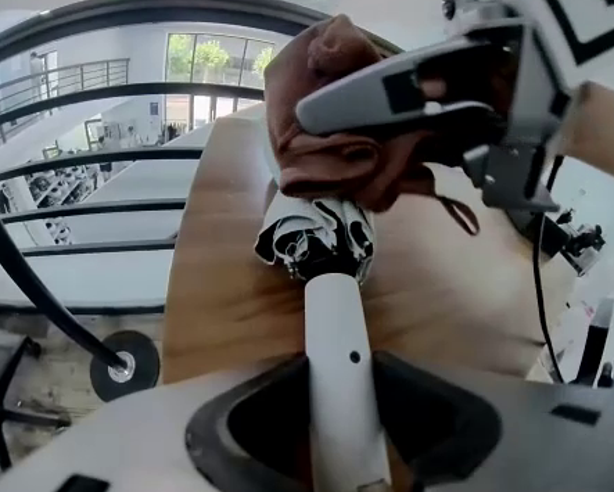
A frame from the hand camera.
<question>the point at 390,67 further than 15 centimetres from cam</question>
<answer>nope</answer>
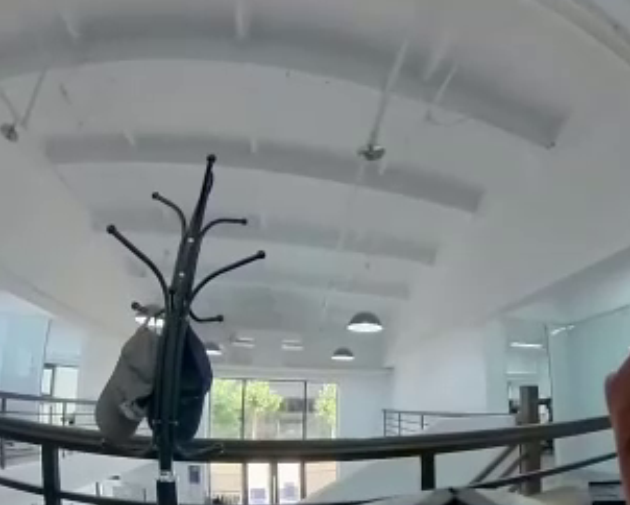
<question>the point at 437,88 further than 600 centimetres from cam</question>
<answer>nope</answer>
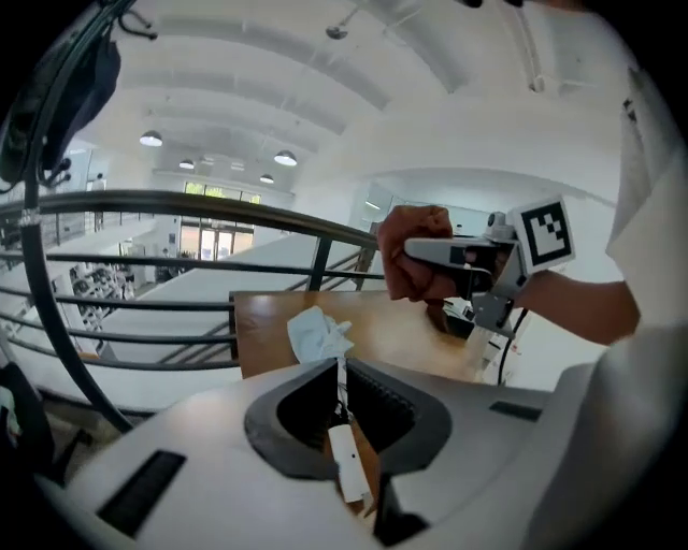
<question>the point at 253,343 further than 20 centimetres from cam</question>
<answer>yep</answer>
